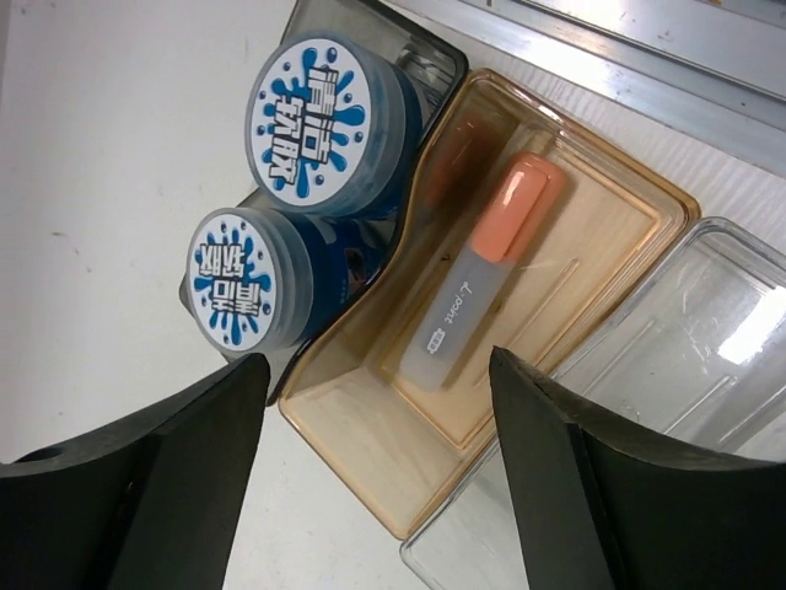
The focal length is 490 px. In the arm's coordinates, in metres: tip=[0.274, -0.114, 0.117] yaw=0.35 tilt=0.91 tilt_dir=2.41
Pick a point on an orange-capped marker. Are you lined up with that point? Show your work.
Orange-capped marker: at (528, 191)
Where the gripper would land if lowered vertically: (472, 326)
Gap right in the image ≈ 0.027 m
Gap up in the image ≈ 0.055 m
Image right, in the arm's axes = (cos(yaw), sin(yaw)) = (cos(0.35), sin(0.35)) = (0.939, 0.343)
Image up, in the arm's axes = (-sin(yaw), cos(yaw)) = (-0.343, 0.939)
Move = gap right × image right + gap up × image up = 0.027 × (0.939, 0.343) + 0.055 × (-0.343, 0.939) = (0.006, 0.061) m
Goal = tip + move = (0.274, -0.114) + (0.006, 0.061) = (0.280, -0.053) m
Distance to move = √(0.006² + 0.061²) = 0.061 m
Lined up (within 0.02 m)? 0.061 ≥ 0.02, so no
